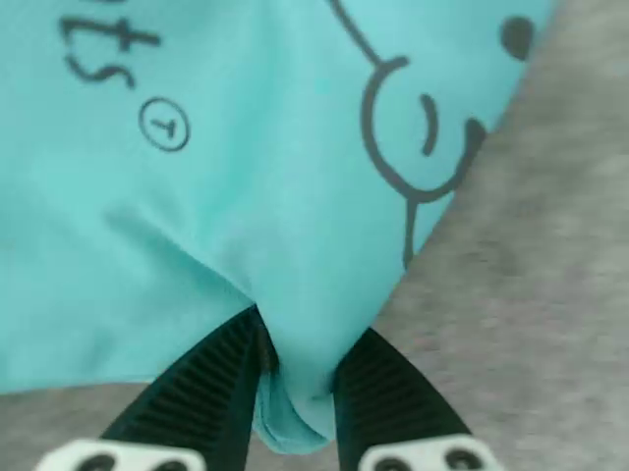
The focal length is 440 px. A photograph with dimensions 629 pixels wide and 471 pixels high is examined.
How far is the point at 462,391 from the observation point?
0.186 metres

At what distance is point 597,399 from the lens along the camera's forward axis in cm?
19.9

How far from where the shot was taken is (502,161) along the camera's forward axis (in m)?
0.143

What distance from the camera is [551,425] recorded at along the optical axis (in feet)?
0.662

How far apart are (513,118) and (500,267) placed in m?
0.054

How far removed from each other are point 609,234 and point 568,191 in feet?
0.097

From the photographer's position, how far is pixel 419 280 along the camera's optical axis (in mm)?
157

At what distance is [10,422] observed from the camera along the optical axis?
147 mm

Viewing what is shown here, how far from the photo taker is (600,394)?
0.198m

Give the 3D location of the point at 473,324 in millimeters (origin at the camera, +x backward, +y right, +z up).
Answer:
(-171, 58, -34)

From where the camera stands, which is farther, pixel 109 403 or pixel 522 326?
pixel 522 326

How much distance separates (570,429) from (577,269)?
8.3cm

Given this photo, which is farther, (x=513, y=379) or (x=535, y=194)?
(x=513, y=379)

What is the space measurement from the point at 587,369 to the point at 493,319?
5.6cm

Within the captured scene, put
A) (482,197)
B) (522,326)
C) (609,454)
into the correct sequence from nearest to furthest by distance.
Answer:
(482,197)
(522,326)
(609,454)

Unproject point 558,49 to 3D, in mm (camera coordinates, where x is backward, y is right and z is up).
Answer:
(-131, 69, 55)

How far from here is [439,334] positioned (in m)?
0.170

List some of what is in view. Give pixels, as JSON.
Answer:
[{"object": "teal shirt", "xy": [247, 177]}]
